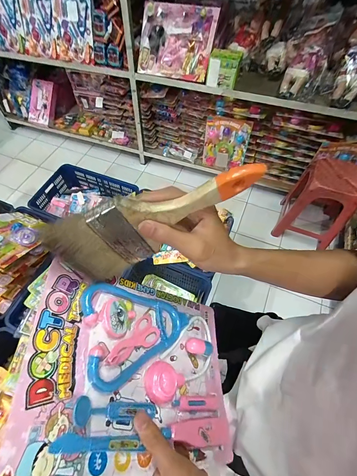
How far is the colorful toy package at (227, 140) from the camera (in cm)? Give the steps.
Edges: (230, 118), (221, 170)
Real span parallel to the image plane ≈ 37.0 cm
Span in the image = √((230 − 221)² + (170 − 118)²) = 53 px
Focal length ≈ 240 px
Distance from the camera = focal length × real span ÷ span in the image = 240 × 37.0 ÷ 53 = 167.5 cm
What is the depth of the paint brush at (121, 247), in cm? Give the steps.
Edges: (58, 257), (266, 167)
Real span parallel to the image plane ≈ 23.6 cm
Span in the image = √((266 − 58)² + (257 − 167)²) = 227 px
Distance from the camera = focal length × real span ÷ span in the image = 240 × 23.6 ÷ 227 = 25.0 cm
